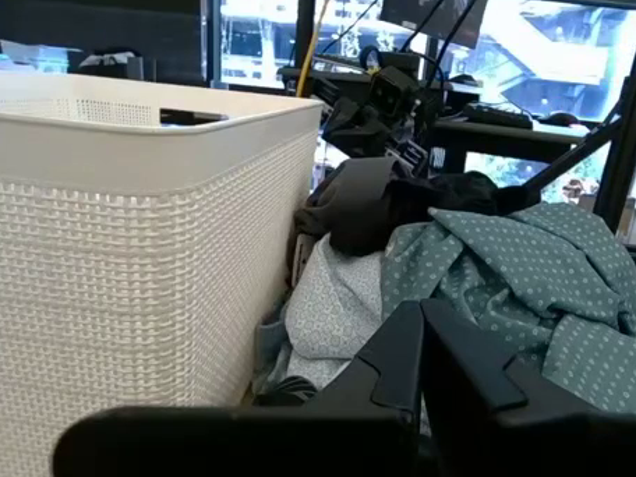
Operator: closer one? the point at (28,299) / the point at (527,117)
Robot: the point at (28,299)
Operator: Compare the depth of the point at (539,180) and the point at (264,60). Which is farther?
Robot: the point at (264,60)
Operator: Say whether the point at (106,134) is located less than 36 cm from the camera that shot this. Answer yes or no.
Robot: yes
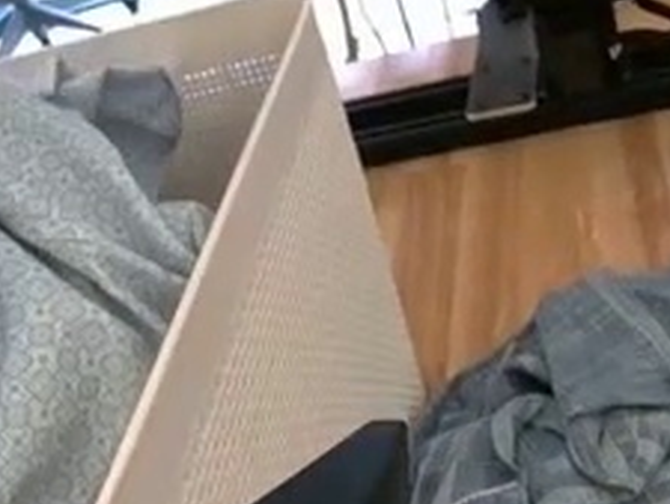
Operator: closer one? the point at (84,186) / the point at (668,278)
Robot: the point at (84,186)
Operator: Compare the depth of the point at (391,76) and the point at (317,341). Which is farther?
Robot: the point at (391,76)
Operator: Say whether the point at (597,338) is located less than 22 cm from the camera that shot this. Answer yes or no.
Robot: no
